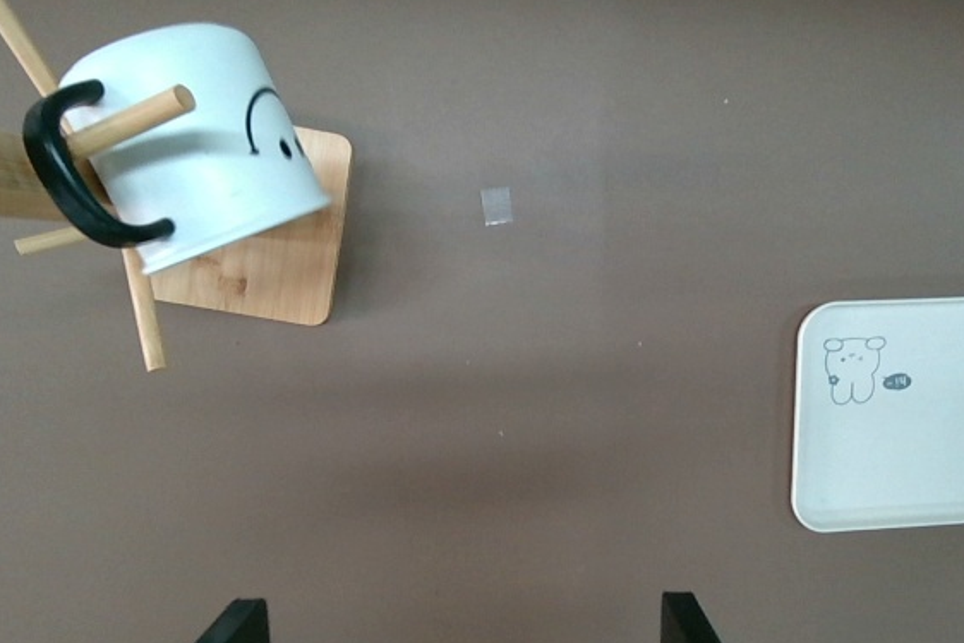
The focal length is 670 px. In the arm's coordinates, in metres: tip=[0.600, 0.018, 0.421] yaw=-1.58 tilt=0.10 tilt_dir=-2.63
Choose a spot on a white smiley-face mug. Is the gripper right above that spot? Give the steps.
White smiley-face mug: pixel (218, 175)
Spot straight below the gripper: (474, 344)
Gap right in the picture ≈ -0.102 m
Gap up in the picture ≈ 0.118 m
Picture right, in the arm's axes = (cos(yaw), sin(yaw)) = (cos(-1.58), sin(-1.58)) = (-0.009, -1.000)
Picture up, in the arm's axes = (-sin(yaw), cos(yaw)) = (1.000, -0.009)
Move = gap right × picture right + gap up × picture up = -0.102 × (-0.009, -1.000) + 0.118 × (1.000, -0.009) = (0.119, 0.101) m
Goal = tip + move = (0.600, 0.018) + (0.119, 0.101) = (0.719, 0.119) m
Length of the move = √(0.119² + 0.101²) = 0.156 m
Lined up (within 0.02 m)? 0.156 ≥ 0.02, so no
